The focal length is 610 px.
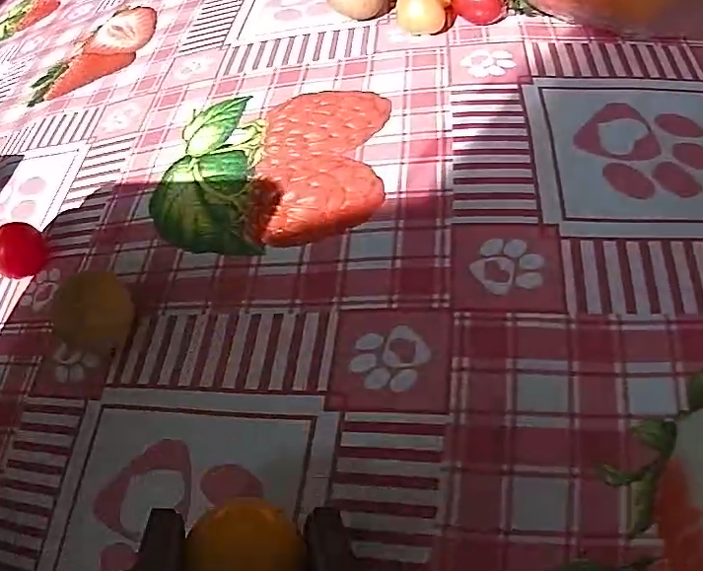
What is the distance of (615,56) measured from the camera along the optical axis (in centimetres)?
19.9

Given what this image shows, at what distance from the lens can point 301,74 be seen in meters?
0.23

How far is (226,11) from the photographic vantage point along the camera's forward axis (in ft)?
0.93

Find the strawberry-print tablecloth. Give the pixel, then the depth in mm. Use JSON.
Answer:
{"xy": [631, 315], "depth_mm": 139}

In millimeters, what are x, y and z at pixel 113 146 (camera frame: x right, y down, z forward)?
(-96, -60, 235)

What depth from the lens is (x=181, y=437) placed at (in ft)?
0.48

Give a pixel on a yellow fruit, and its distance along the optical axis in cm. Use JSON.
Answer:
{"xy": [245, 558], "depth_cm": 10.1}

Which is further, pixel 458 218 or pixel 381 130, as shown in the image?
pixel 381 130

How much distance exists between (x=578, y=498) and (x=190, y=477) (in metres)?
0.09

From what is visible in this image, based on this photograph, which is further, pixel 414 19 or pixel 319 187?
pixel 414 19

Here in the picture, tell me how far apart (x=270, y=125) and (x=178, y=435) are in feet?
0.39

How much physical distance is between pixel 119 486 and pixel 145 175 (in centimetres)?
12.1

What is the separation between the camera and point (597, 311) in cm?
14.2

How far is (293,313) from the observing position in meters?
0.16

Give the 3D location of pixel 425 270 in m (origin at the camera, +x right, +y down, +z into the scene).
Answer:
(0.020, -0.004, 0.160)

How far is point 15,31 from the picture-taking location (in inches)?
15.11

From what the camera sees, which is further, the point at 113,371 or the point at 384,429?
the point at 113,371

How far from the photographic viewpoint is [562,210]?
0.533 ft

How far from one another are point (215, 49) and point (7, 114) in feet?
0.43
